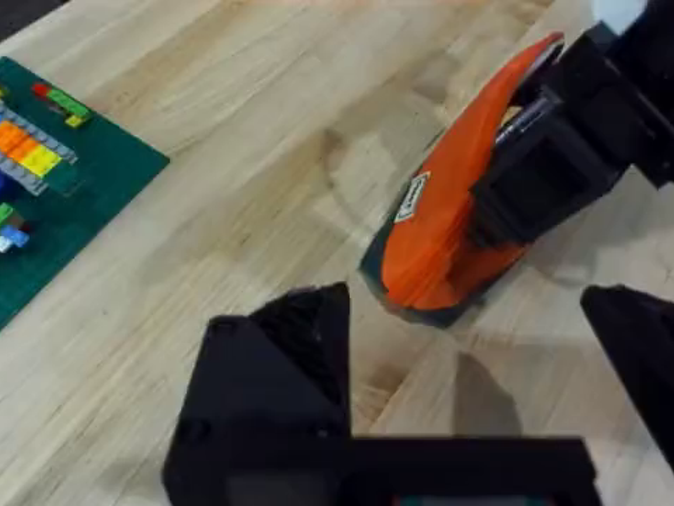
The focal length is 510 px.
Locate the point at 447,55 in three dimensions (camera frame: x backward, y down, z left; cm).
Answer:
(-46.4, -17.9, -10.0)

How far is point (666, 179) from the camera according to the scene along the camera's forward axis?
18.8cm

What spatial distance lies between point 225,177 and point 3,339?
0.17 metres

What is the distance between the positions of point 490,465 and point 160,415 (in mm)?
264

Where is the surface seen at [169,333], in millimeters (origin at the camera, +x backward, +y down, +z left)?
(-331, 52, 107)

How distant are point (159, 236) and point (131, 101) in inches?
4.77

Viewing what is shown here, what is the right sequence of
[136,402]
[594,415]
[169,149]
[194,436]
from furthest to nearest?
[169,149]
[594,415]
[136,402]
[194,436]

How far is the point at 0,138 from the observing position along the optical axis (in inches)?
11.64

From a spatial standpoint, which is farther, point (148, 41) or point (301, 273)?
point (148, 41)

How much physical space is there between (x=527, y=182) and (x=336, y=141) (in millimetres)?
211

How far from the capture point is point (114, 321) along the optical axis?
1.084ft

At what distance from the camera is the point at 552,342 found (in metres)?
0.36

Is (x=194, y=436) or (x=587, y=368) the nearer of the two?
(x=194, y=436)

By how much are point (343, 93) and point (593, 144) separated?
264 millimetres

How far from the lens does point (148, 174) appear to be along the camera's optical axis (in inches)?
14.80

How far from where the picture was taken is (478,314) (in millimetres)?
359

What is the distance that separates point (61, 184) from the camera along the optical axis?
295 millimetres

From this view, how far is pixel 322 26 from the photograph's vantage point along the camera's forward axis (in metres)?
0.46

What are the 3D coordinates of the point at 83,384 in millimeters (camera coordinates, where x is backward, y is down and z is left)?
(-312, 79, 153)

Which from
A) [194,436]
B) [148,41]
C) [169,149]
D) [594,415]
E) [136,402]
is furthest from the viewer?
[148,41]

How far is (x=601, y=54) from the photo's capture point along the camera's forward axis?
18.8 centimetres

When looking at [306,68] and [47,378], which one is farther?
[306,68]

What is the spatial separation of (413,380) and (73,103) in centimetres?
31.2
